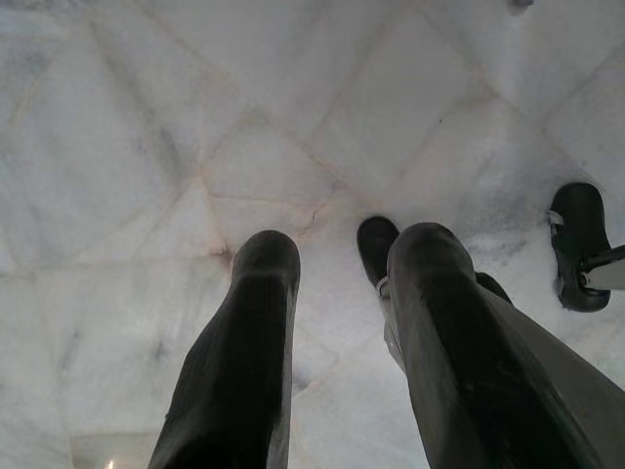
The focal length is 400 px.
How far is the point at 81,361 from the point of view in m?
0.653

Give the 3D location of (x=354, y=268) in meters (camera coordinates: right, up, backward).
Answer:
(0.058, -0.051, -0.592)

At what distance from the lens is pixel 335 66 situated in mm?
555

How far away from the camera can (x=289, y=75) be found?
0.562m

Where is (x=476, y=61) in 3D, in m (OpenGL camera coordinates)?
(0.219, 0.236, -0.542)

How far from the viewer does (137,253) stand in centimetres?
62.0

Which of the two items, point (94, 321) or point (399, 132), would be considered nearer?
point (399, 132)

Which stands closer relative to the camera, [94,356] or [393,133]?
[393,133]

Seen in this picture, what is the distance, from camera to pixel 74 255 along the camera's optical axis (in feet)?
2.064

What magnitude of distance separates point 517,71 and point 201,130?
450 millimetres

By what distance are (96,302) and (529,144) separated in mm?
697

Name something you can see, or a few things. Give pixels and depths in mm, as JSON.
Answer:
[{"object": "pale marble floor", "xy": [147, 148], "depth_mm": 595}]

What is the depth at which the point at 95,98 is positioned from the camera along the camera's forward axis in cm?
58.9

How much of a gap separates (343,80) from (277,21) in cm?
12.2

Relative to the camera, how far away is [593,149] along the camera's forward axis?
54.6cm

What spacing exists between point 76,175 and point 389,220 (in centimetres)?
48.1

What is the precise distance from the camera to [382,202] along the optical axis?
576 millimetres

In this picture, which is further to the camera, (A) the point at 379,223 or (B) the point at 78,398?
(B) the point at 78,398
